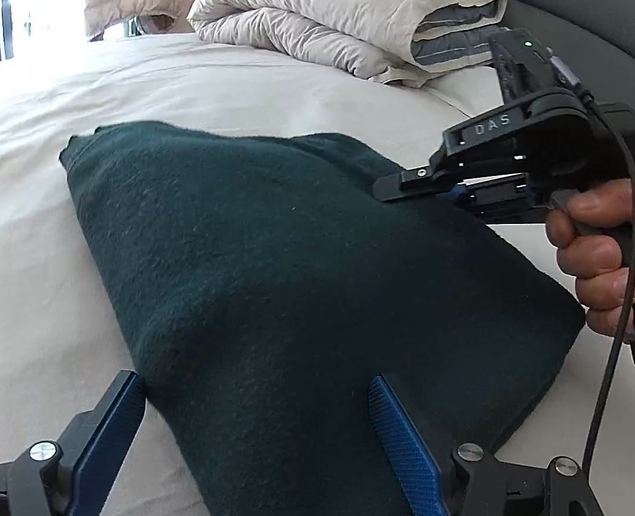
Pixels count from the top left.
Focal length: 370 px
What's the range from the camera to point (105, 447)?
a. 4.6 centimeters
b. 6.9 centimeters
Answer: b. 6.9 centimeters
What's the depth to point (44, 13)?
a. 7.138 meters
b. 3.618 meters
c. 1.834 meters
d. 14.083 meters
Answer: c. 1.834 meters
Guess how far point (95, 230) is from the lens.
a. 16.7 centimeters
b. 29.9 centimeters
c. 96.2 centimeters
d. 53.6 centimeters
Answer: a. 16.7 centimeters
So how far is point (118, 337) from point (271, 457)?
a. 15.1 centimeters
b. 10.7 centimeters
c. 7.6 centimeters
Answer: b. 10.7 centimeters
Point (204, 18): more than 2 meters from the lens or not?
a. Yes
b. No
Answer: b. No
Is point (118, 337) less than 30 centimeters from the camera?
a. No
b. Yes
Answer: b. Yes
